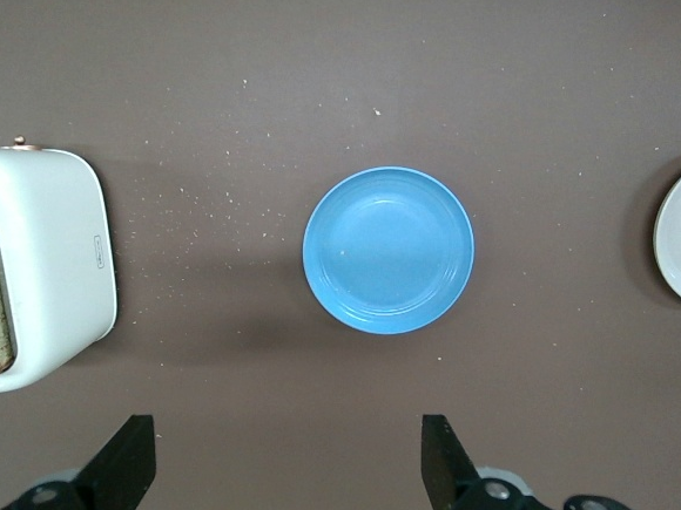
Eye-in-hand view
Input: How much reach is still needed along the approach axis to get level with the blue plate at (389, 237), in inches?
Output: 15.1 inches
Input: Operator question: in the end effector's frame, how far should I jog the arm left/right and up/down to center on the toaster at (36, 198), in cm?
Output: left: 24.4 centimeters, up: 9.0 centimeters
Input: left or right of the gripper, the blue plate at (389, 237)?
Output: right
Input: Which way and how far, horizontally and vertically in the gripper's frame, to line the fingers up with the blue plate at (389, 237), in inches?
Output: right: 3.7 inches, up: 1.9 inches
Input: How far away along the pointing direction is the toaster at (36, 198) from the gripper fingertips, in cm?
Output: 25.0 centimeters
